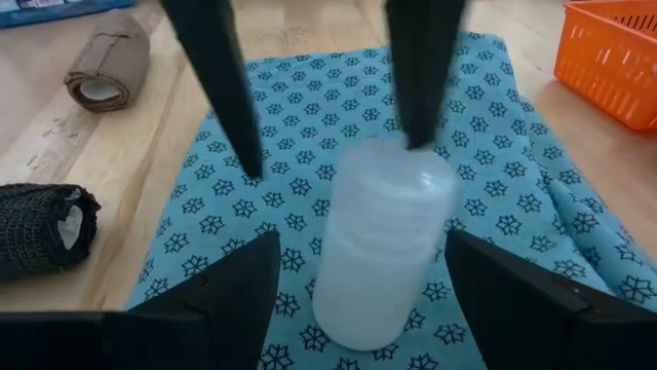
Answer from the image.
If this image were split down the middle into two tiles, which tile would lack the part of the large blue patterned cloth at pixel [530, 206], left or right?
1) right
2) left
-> 2
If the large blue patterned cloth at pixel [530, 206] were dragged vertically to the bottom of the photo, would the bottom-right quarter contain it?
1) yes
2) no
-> 1
